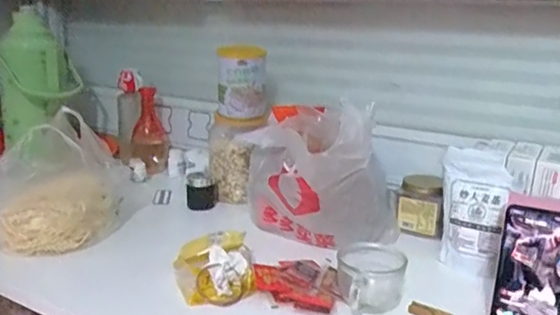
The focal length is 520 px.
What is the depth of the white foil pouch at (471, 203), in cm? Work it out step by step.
Endpoints: (478, 150), (474, 276)
Physical span ≈ 20.0 cm
Apparent span = √((478 - 474)² + (276 - 150)²) = 126 px
Depth = focal length · physical span / apparent span = 520 · 20.0 / 126 = 82.5 cm
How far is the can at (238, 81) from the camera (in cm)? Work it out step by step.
Endpoints: (241, 44), (240, 127)
Physical span ≈ 16.8 cm
Apparent span = √((241 - 240)² + (127 - 44)²) = 83 px
Depth = focal length · physical span / apparent span = 520 · 16.8 / 83 = 105.3 cm
